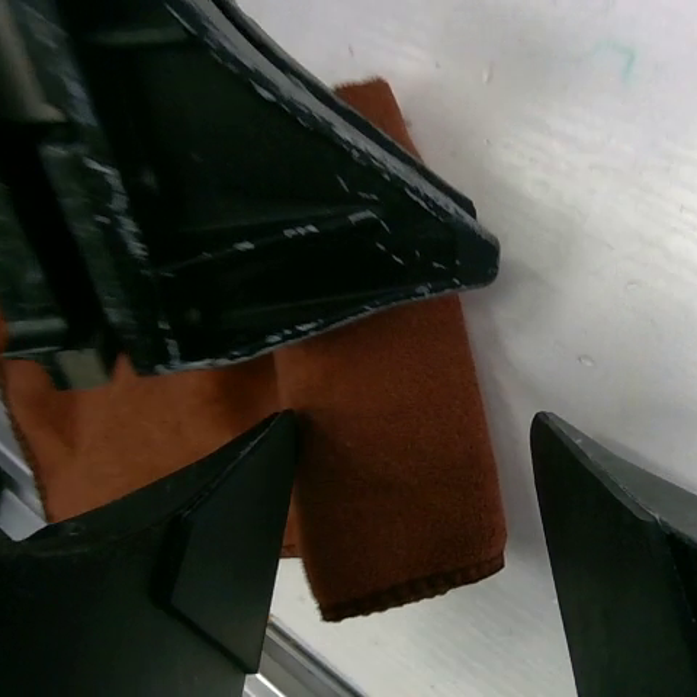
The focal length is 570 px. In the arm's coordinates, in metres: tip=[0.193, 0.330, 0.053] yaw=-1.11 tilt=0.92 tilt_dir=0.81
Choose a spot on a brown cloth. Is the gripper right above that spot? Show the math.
Brown cloth: at (395, 523)
Where the gripper would land: (415, 425)
Error right in the picture ≈ -0.003 m
Error up in the picture ≈ -0.025 m
Picture right, in the arm's axes = (cos(yaw), sin(yaw)) = (cos(-1.11), sin(-1.11)) = (0.445, -0.896)
Picture up, in the arm's axes = (-sin(yaw), cos(yaw)) = (0.896, 0.445)
Move = error right × picture right + error up × picture up = -0.003 × (0.445, -0.896) + (-0.025) × (0.896, 0.445) = (-0.024, -0.008) m
Goal = tip + move = (0.193, 0.330) + (-0.024, -0.008) = (0.169, 0.322) m
Length of the move = √((-0.024)² + (-0.008)²) = 0.025 m
Lined up (within 0.02 m)? 0.025 ≥ 0.02, so no
